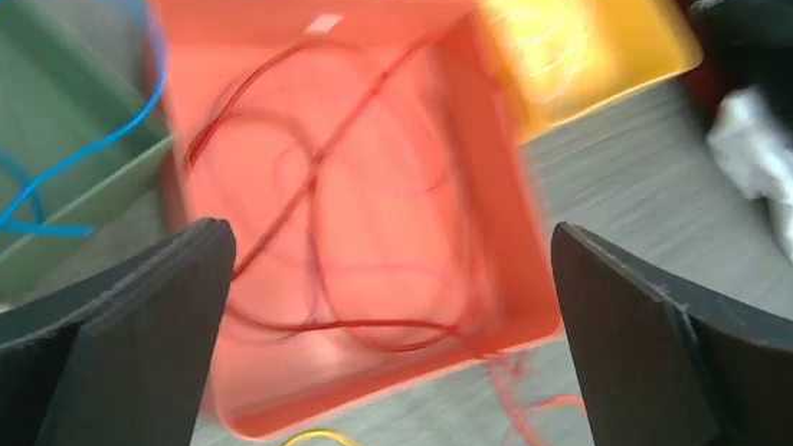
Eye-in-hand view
fingertips to the orange-red tray near (202,36) under 10cm? -> No
How much lateral travel brings the tool tip in line with the green tray near (72,207) (centimetres)? -> 11.3cm left to line up with the green tray near (72,207).
how far do the fingers have to go forward to get to the green tray near (72,207)
[centimetres] -> 3.5cm more.
